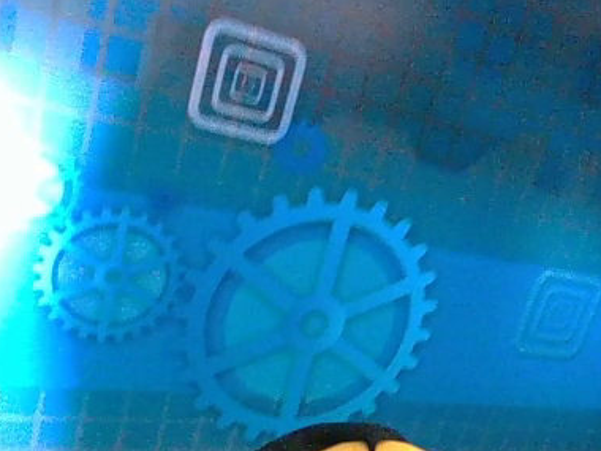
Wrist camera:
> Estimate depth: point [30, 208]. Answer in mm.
522 millimeters
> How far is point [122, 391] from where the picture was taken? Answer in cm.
59.4 centimeters
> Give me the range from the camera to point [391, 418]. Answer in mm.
710 millimeters
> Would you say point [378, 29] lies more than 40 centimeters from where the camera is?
yep
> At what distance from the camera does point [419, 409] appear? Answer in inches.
28.3 inches
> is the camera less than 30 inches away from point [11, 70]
yep
